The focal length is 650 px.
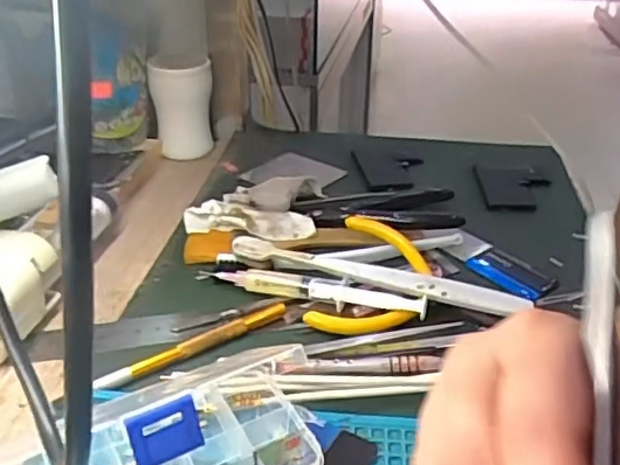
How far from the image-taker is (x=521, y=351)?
0.19m

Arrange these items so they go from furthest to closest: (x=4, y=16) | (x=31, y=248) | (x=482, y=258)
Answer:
1. (x=4, y=16)
2. (x=482, y=258)
3. (x=31, y=248)

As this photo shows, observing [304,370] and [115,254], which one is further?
[115,254]

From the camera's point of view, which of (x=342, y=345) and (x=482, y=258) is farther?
(x=482, y=258)

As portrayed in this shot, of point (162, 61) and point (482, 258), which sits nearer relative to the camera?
point (482, 258)

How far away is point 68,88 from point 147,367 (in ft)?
0.87

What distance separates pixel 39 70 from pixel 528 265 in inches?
16.17

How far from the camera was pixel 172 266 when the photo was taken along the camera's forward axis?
43.8 centimetres

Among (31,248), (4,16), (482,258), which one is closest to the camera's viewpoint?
(31,248)

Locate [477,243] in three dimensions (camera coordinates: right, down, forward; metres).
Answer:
(0.115, 0.008, 0.450)

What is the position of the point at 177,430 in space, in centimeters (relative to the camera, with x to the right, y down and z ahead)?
(-4.7, 7.1, 23.3)

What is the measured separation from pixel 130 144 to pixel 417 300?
301 mm

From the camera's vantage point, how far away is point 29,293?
368mm

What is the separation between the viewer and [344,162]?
1.871 ft

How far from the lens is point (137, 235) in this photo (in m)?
0.47

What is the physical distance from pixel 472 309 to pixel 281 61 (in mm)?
914

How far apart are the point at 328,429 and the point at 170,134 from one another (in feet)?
1.14

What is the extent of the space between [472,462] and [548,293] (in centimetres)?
26.6

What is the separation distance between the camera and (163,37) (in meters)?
0.58

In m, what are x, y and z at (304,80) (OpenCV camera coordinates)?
(-0.010, -0.298, 1.277)

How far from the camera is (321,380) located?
13.06 inches

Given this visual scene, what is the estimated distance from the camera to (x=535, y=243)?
455 millimetres

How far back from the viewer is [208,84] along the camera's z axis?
56.3 centimetres
